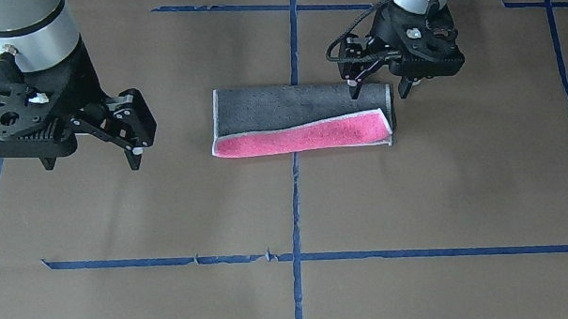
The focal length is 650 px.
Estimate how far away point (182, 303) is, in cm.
80.6
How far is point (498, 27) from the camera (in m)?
1.00
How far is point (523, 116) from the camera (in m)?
0.93
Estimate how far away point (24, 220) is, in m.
0.84
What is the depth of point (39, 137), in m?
0.52
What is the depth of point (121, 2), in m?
0.98
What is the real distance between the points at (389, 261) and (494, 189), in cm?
18.1
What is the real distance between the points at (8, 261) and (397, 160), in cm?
51.9
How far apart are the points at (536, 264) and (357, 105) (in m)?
0.32
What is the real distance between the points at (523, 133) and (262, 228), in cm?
39.2
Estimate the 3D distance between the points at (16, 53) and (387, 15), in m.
0.41
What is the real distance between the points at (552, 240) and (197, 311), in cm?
46.7
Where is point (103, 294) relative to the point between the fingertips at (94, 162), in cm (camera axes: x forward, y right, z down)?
10.1, -2.7, 16.1
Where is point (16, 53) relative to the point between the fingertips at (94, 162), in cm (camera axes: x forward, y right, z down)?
-18.8, 0.9, -8.2
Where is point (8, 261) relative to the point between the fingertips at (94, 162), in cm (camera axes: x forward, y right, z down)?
11.1, -15.0, 12.1
